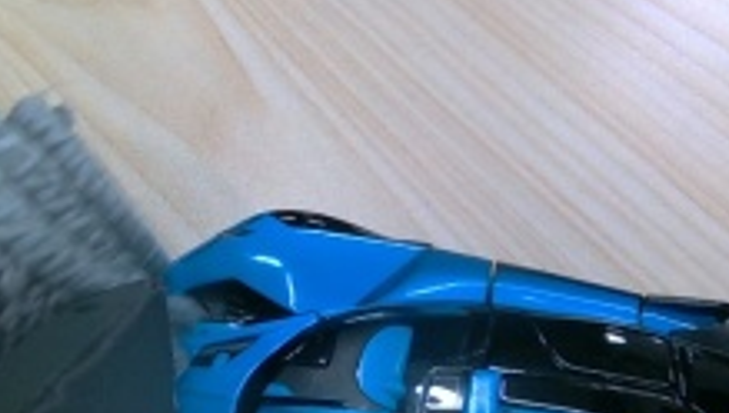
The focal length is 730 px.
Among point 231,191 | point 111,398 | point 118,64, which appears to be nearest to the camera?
point 111,398

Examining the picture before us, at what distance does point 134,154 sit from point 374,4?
7.6 centimetres

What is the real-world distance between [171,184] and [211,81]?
3.2 centimetres

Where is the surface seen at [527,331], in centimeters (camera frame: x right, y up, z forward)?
(2.1, -1.6, 9.0)

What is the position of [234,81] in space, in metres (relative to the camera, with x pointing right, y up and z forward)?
(-0.030, 0.029, 0.176)

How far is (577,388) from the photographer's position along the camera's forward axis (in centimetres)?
8.3

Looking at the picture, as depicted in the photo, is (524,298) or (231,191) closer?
(524,298)

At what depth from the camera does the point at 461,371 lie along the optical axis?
8.5 cm

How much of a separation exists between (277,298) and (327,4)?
0.391ft

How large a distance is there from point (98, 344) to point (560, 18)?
0.529 feet

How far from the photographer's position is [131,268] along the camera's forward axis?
114mm

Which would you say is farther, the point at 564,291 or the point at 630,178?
the point at 630,178

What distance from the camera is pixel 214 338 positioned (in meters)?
0.094

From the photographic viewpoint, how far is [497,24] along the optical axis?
7.62 inches

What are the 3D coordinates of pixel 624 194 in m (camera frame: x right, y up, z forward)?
(0.057, 0.003, 0.157)

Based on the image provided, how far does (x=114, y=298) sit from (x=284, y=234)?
2.6 cm

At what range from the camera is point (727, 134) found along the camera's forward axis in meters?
0.169

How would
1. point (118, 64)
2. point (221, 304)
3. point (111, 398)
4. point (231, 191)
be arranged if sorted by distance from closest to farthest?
point (111, 398) < point (221, 304) < point (231, 191) < point (118, 64)

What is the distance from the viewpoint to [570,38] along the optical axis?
19.1cm

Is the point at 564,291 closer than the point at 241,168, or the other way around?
the point at 564,291

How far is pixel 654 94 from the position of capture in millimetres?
178

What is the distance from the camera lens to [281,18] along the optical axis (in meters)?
0.193
